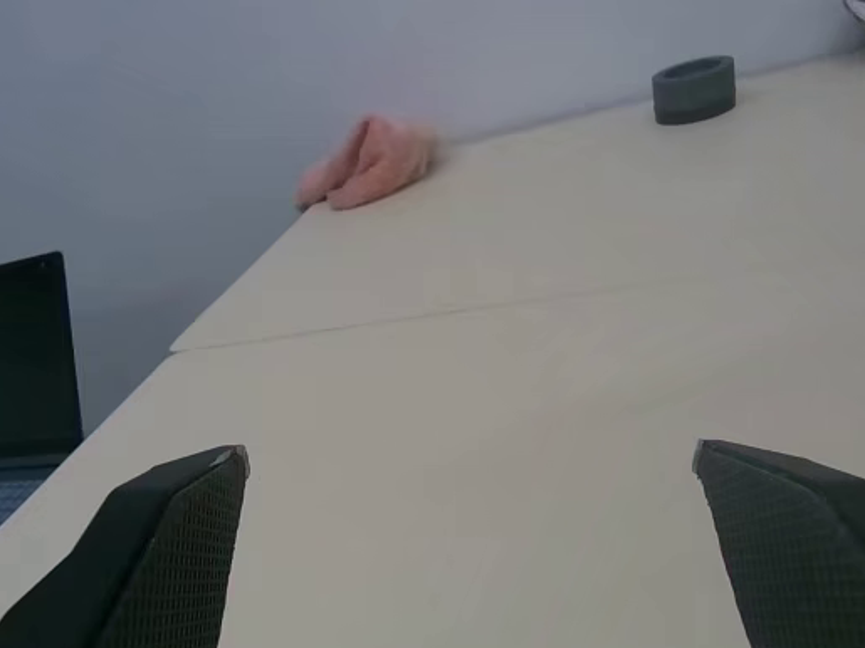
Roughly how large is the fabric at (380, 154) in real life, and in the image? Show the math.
True size ≈ 15.7 cm
Opposite edges: (295, 197), (430, 129)
Size in the image = sqrt((430 - 295)^2 + (197 - 129)^2) = 151 px
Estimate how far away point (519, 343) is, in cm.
33.0
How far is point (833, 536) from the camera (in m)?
0.069
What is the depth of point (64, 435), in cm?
72.0
